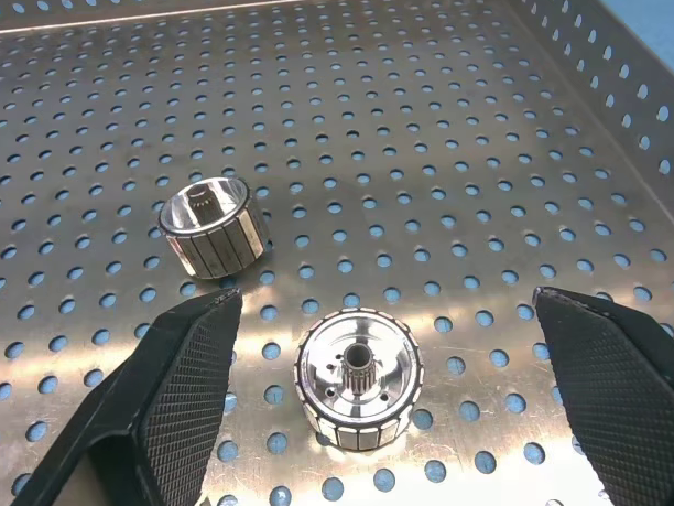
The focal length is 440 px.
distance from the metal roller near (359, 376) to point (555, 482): 85 mm.
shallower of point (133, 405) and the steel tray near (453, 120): Point (133, 405).
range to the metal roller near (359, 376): 169 mm.
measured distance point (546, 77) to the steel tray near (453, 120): 85 mm.
